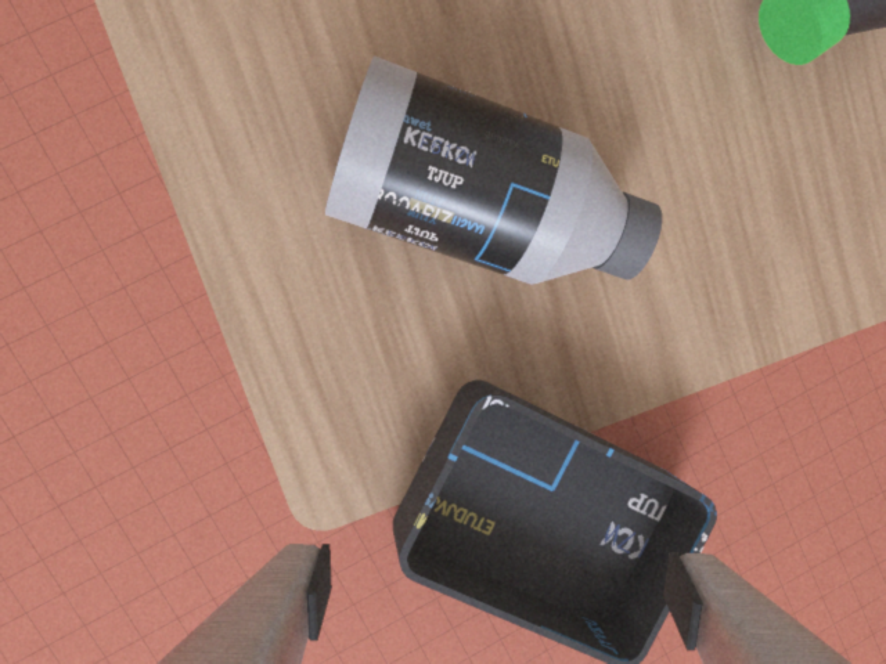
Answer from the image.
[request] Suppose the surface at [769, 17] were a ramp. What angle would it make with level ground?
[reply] 90°.
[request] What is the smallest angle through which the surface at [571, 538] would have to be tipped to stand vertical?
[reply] 90°.
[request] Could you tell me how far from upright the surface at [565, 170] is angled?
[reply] 71°.
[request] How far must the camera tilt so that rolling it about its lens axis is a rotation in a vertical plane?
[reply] 79°.
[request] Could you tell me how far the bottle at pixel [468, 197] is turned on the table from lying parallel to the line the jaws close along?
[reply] 17°.
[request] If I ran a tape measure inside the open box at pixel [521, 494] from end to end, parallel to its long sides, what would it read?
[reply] 4 inches.
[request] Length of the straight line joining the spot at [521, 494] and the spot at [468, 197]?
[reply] 5 inches.
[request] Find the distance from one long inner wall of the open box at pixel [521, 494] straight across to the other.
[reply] 3 inches.
